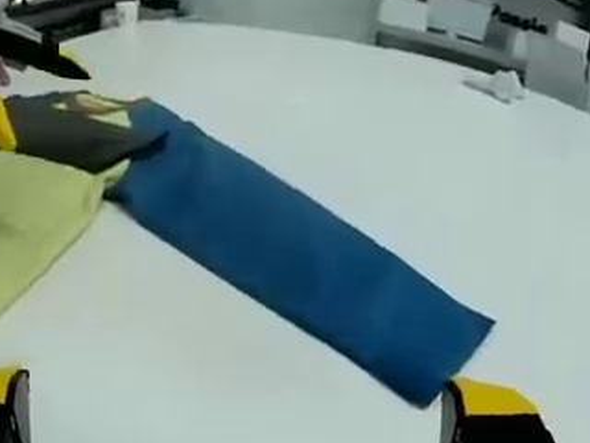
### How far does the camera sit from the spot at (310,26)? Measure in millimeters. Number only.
2496

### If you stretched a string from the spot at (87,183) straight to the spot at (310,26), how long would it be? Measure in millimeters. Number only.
2572

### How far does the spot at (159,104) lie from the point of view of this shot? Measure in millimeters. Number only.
483

